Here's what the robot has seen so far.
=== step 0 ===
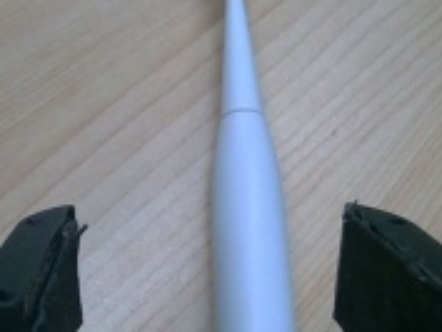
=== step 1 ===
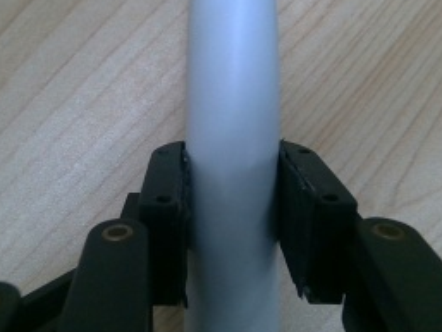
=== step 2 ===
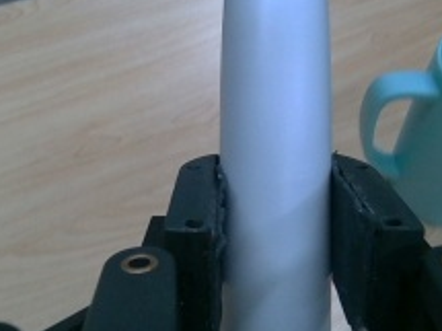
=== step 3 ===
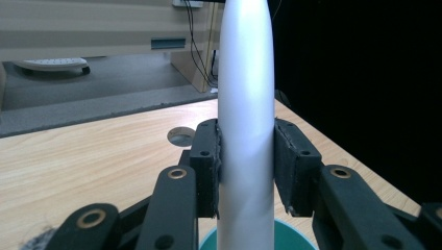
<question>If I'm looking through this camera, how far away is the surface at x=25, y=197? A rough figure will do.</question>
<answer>Approx. 10 in</answer>
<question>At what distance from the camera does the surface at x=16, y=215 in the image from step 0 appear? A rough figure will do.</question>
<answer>Approx. 7 in</answer>
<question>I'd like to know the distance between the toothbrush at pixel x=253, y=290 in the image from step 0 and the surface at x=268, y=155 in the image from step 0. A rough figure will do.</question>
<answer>Approx. 2 in</answer>
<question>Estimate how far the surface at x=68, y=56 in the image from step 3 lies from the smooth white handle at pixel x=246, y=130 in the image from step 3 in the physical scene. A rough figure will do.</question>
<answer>Approx. 50 in</answer>
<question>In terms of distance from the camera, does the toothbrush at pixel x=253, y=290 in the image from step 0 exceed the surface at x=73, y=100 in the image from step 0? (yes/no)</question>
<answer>No</answer>
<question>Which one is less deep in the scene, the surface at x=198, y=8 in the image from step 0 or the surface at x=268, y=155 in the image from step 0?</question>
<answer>The surface at x=268, y=155 in the image from step 0</answer>
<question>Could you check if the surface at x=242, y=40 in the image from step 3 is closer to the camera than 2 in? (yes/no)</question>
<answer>No</answer>
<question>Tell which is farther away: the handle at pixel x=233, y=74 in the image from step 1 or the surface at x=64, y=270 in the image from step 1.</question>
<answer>The surface at x=64, y=270 in the image from step 1</answer>
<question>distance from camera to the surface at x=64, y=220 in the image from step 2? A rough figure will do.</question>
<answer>Approx. 10 in</answer>
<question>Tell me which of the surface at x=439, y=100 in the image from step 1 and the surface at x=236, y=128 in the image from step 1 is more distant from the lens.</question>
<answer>The surface at x=439, y=100 in the image from step 1</answer>
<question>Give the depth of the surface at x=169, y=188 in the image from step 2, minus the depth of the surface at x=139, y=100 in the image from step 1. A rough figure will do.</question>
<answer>7 in</answer>
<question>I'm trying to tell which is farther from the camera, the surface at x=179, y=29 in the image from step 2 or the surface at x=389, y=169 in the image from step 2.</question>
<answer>The surface at x=179, y=29 in the image from step 2</answer>
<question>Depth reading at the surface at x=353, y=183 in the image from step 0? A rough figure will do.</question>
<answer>Approx. 8 in</answer>
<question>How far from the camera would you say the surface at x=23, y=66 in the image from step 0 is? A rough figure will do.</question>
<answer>Approx. 8 in</answer>
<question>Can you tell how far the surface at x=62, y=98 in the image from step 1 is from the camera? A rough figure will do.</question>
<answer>Approx. 4 in</answer>
